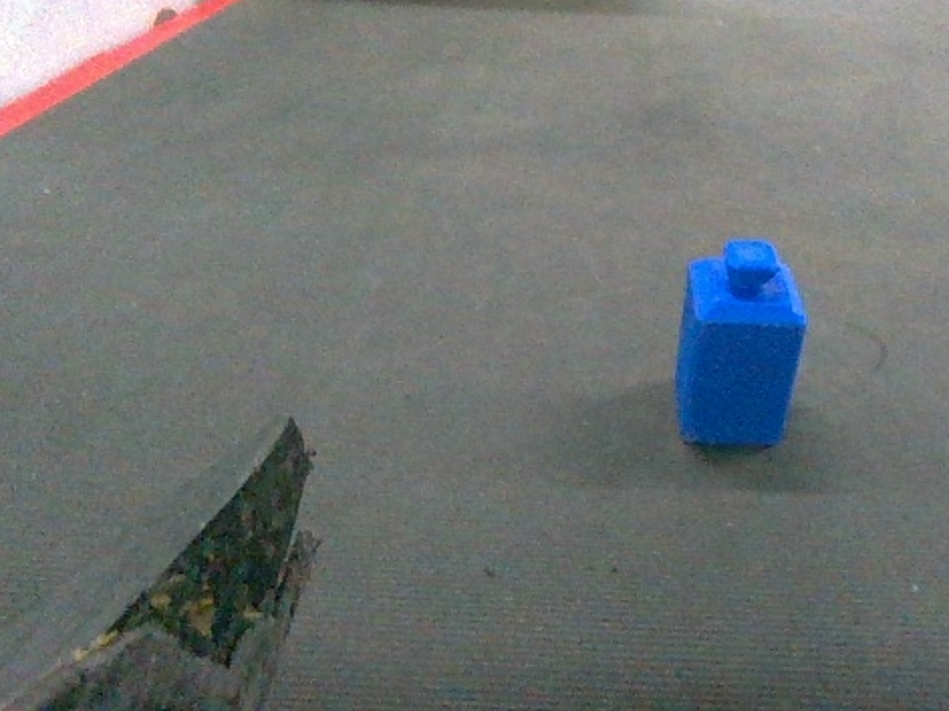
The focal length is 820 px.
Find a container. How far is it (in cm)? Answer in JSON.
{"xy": [744, 307], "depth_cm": 33.5}
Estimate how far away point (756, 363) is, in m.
0.341
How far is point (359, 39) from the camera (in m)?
0.911
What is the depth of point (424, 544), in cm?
31.8
